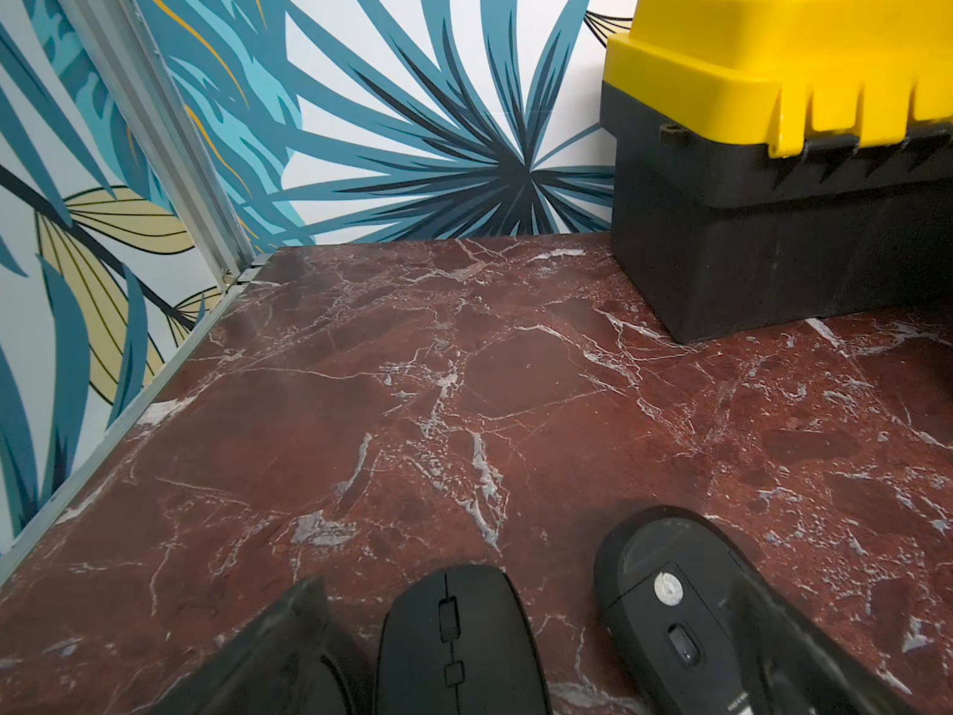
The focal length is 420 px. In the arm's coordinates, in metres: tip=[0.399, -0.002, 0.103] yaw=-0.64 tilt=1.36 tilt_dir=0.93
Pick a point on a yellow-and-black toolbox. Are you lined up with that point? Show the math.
Yellow-and-black toolbox: at (833, 117)
Going straight down, the gripper lands at: (527, 686)
Error right in the picture ≈ 0.137 m
Error up in the picture ≈ 0.164 m
Picture right, in the arm's axes = (cos(yaw), sin(yaw)) = (cos(-0.64), sin(-0.64)) = (0.802, -0.597)
Picture up, in the arm's axes = (-sin(yaw), cos(yaw)) = (0.597, 0.802)
Move = error right × picture right + error up × picture up = 0.137 × (0.802, -0.597) + 0.164 × (0.597, 0.802) = (0.208, 0.050) m
New position = tip + move = (0.399, -0.002) + (0.208, 0.050) = (0.607, 0.048) m
Length of the move = √(0.208² + 0.050²) = 0.214 m
Lined up (within 0.02 m)? 0.214 ≥ 0.02, so no
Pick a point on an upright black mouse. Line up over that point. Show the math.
Upright black mouse: at (459, 644)
Going straight down, the gripper lands at: (527, 686)
Error right in the picture ≈ -0.025 m
Error up in the picture ≈ 0.013 m
Picture right, in the arm's axes = (cos(yaw), sin(yaw)) = (cos(-0.64), sin(-0.64)) = (0.802, -0.597)
Picture up, in the arm's axes = (-sin(yaw), cos(yaw)) = (0.597, 0.802)
Move = error right × picture right + error up × picture up = -0.025 × (0.802, -0.597) + 0.013 × (0.597, 0.802) = (-0.012, 0.025) m
New position = tip + move = (0.399, -0.002) + (-0.012, 0.025) = (0.387, 0.023) m
Length of the move = √((-0.012)² + 0.025²) = 0.028 m
Lined up already (within 0.02 m)? 0.028 ≥ 0.02, so no
